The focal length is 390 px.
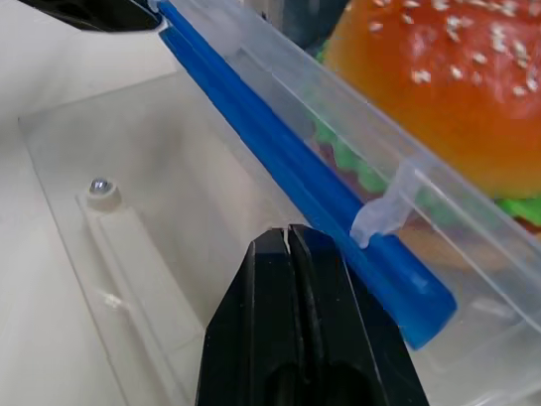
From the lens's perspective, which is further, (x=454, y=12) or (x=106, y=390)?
(x=106, y=390)

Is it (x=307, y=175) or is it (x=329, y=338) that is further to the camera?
(x=307, y=175)

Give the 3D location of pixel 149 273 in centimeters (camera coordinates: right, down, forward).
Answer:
(-5.1, 3.0, 16.5)

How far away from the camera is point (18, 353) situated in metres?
0.145

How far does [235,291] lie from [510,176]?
0.245ft

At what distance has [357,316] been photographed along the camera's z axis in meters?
0.065

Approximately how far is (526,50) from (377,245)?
0.202 feet

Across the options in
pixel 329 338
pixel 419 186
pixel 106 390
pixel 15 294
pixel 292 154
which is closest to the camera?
pixel 329 338

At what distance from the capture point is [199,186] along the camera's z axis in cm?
20.6

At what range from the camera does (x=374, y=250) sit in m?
0.080

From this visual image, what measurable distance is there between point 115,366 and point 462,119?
0.136m

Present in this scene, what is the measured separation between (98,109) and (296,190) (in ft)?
0.672

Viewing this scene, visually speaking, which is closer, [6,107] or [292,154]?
[292,154]

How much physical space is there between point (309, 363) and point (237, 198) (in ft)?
0.476

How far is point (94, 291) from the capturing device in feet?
0.524

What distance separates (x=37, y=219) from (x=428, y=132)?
0.590ft

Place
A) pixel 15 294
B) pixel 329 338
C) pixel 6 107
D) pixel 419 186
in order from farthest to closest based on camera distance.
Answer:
pixel 6 107, pixel 15 294, pixel 419 186, pixel 329 338

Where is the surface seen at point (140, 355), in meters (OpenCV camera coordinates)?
(-0.047, 0.056, 0.141)

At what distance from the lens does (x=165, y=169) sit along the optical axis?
214mm

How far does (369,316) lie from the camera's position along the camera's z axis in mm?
67

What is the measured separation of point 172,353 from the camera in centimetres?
14.0

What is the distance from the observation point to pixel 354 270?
0.264ft

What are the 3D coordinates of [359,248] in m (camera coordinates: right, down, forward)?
(0.018, 0.009, 0.081)
